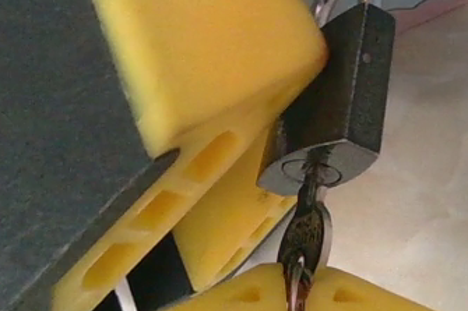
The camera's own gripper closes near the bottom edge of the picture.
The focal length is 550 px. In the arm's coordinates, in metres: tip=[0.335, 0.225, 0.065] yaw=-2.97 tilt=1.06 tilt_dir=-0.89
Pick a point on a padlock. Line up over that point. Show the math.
Padlock: at (328, 131)
Going straight down, the gripper lands at: (290, 296)
Gap right in the image ≈ 0.015 m
Gap up in the image ≈ 0.024 m
Image right, in the arm's axes = (cos(yaw), sin(yaw)) = (cos(-2.97), sin(-2.97)) = (-0.985, -0.171)
Image up, in the arm's axes = (-sin(yaw), cos(yaw)) = (0.171, -0.985)
Move = gap right * image right + gap up * image up = 0.015 * (-0.985, -0.171) + 0.024 * (0.171, -0.985) = (-0.011, -0.026) m
Goal = tip + move = (0.335, 0.225) + (-0.011, -0.026) = (0.324, 0.199) m
Length of the move = sqrt((-0.011)^2 + (-0.026)^2) = 0.028 m
Already lined up (within 0.02 m)? 0.028 >= 0.02, so no
